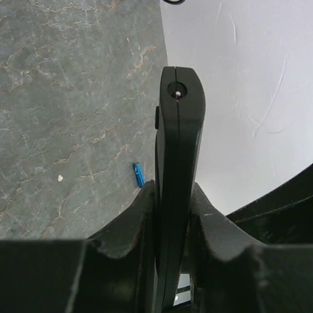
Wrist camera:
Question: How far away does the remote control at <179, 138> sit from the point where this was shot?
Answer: From the lens, the remote control at <179, 138> is about 83 mm away.

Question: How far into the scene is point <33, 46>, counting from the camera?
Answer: The estimated depth of point <33, 46> from the camera is 271 mm.

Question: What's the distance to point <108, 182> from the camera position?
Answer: Point <108, 182> appears at a camera distance of 380 mm.

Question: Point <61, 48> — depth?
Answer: From where the picture was taken, point <61, 48> is about 309 mm away.

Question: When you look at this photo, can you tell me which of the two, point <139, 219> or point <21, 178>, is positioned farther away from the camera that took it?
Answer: In terms of distance to the camera, between point <139, 219> and point <21, 178> the larger belongs to point <21, 178>.

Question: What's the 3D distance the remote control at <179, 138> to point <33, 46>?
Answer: Measured point to point, the remote control at <179, 138> and point <33, 46> are 242 mm apart.

